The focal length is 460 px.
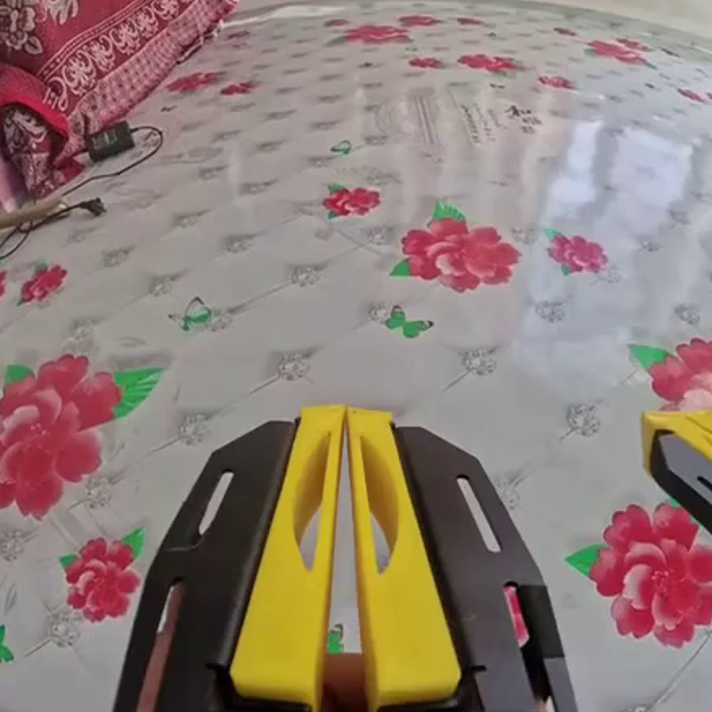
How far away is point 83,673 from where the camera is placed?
0.298 m

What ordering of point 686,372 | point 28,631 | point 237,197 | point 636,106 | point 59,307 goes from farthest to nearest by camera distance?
point 636,106
point 237,197
point 59,307
point 686,372
point 28,631

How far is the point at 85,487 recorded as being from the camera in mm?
420

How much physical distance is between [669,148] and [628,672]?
990mm

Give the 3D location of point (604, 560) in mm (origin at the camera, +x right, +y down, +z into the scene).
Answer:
(223, 177, 342)

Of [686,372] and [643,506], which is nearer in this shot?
[643,506]

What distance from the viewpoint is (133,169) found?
824mm

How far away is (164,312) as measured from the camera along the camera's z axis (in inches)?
22.20

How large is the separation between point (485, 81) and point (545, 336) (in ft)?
2.666

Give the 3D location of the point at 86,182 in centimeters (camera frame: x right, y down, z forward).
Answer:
(-55.3, -37.1, 81.8)

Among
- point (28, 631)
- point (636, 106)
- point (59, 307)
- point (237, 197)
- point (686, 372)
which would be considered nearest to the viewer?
point (28, 631)

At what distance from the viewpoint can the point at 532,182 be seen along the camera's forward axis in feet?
2.287

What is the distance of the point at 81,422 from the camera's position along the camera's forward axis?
1.540ft

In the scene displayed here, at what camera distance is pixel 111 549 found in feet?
1.241

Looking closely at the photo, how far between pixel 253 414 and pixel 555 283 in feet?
1.326

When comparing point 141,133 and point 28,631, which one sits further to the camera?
point 141,133

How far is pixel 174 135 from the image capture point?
0.902m

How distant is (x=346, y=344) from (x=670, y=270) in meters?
0.479

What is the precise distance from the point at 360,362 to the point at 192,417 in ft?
0.628

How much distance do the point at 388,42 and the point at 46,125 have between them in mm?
954

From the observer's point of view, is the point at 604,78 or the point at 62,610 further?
the point at 604,78

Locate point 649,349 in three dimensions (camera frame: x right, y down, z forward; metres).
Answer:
(0.349, -0.016, 0.477)

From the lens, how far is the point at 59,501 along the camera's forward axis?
41.1 centimetres
